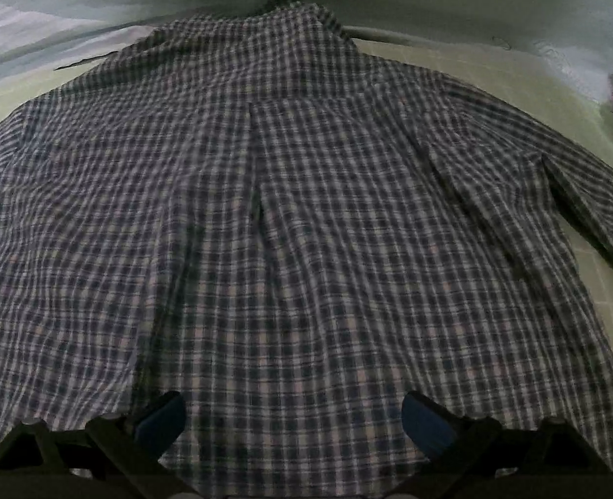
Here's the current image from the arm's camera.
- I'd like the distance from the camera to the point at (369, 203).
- I'd estimate 22.2 centimeters.
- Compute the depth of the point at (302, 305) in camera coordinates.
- About 18.3 centimeters from the camera.
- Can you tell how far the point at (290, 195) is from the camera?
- The depth is 22.0 centimeters.
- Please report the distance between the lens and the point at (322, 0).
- Estimated at 35.9 centimeters.
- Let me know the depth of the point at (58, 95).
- Depth: 30.2 centimeters.
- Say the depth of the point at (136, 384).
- About 14.9 centimeters.
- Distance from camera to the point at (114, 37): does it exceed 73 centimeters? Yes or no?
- No
